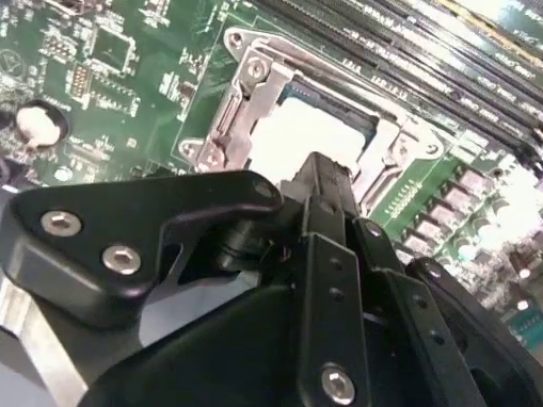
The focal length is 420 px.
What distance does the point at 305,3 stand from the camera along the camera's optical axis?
0.157 metres

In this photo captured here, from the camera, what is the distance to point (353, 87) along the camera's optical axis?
0.171m

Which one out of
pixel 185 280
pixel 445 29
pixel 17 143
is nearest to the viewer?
pixel 185 280

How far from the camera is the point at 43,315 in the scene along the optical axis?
0.227ft

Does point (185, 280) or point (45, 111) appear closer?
point (185, 280)

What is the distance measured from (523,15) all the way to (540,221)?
0.319 feet

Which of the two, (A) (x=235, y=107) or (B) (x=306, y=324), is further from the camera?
(A) (x=235, y=107)

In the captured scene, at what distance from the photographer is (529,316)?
0.223 m

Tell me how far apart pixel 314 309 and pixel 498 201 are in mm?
151

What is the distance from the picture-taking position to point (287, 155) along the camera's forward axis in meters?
0.187

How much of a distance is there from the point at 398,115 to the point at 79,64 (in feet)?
0.460

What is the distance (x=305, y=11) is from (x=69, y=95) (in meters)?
0.114

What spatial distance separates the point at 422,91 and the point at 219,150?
9.2cm

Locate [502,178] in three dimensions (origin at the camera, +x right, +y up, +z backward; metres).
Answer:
(0.105, 0.011, -0.186)

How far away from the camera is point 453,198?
187 millimetres

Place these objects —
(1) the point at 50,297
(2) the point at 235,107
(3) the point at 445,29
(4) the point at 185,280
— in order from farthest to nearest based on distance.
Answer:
(2) the point at 235,107 → (3) the point at 445,29 → (4) the point at 185,280 → (1) the point at 50,297

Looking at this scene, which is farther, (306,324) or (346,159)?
(346,159)

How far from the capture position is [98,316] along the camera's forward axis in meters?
0.070

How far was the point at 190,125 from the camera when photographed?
19.5 centimetres

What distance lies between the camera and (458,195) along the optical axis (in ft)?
0.611

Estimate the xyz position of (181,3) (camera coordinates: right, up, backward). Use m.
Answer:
(-0.035, 0.079, -0.167)

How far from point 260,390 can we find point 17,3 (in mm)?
189

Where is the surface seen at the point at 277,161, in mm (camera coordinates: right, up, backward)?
(3, 19, -189)
